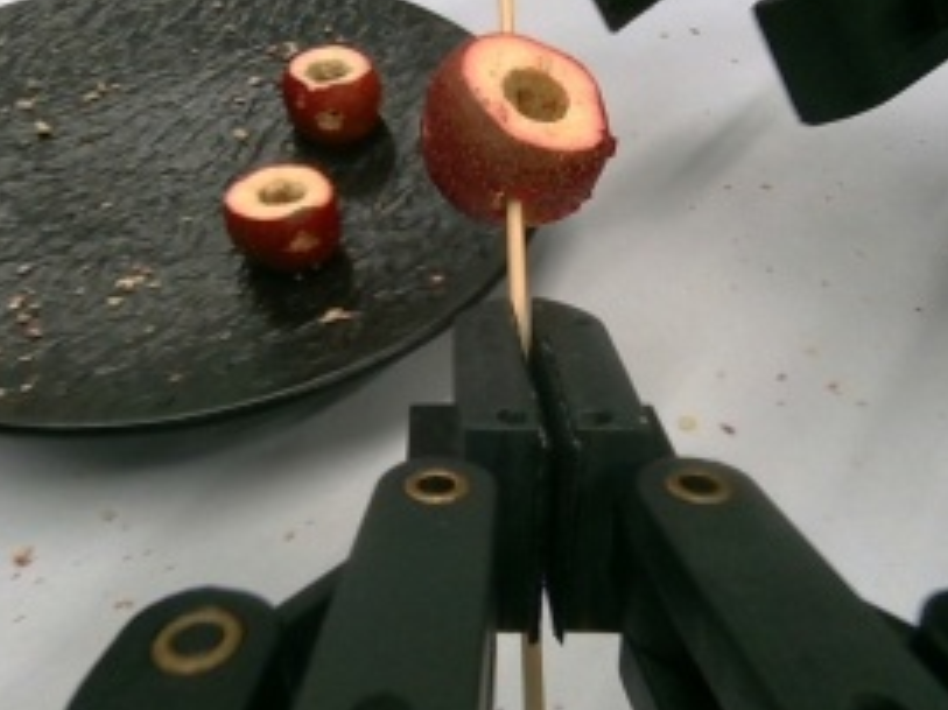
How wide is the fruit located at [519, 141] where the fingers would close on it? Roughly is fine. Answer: 1 in
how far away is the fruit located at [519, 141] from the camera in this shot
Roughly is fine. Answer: 4 in
